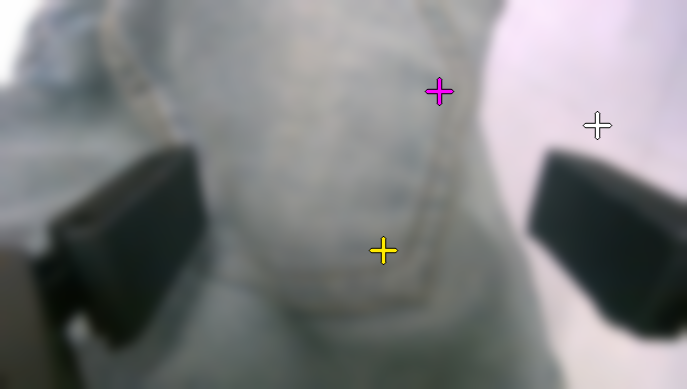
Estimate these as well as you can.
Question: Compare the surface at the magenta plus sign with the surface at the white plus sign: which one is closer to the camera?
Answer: the surface at the magenta plus sign

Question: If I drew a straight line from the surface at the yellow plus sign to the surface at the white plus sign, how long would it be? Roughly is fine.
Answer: 7in

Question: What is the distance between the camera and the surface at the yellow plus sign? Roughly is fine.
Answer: 3in

